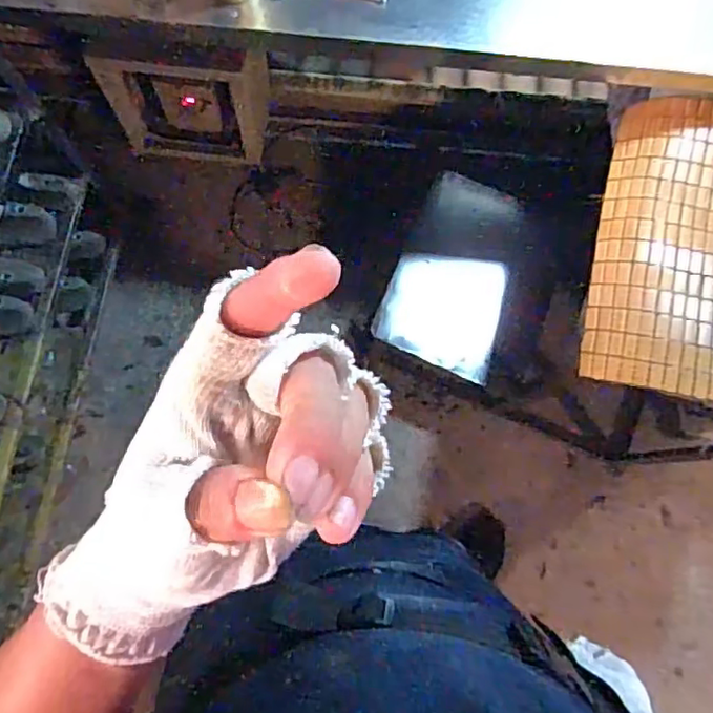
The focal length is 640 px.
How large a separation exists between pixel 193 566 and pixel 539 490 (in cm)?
127.5

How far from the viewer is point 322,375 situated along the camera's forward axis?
218mm

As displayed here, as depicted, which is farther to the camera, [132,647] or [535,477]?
[535,477]

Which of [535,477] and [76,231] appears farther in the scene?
[535,477]

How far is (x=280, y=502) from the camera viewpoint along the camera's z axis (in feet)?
0.631

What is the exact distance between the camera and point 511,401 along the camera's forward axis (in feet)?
4.741

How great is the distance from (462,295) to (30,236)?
0.806 meters

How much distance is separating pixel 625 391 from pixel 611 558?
343 millimetres

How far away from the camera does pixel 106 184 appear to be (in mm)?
1068

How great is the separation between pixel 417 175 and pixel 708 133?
24.18 inches

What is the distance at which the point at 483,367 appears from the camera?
1.244 metres

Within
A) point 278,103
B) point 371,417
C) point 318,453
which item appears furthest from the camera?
point 278,103

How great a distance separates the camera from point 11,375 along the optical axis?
3.449 feet

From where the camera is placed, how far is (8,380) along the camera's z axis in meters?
1.049

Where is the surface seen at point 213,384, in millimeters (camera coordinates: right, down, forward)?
(-51, 10, 226)

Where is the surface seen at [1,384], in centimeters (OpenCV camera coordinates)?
(-59.8, 4.7, 103.9)

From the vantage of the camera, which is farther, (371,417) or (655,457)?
(655,457)

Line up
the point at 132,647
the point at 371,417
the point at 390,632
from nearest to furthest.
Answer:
the point at 371,417 < the point at 132,647 < the point at 390,632

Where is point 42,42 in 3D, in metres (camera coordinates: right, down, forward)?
(-0.460, -0.459, 0.875)

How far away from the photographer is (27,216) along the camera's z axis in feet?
3.259

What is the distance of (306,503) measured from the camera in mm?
199

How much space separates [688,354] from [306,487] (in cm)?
81.1

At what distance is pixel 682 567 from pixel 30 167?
4.739ft
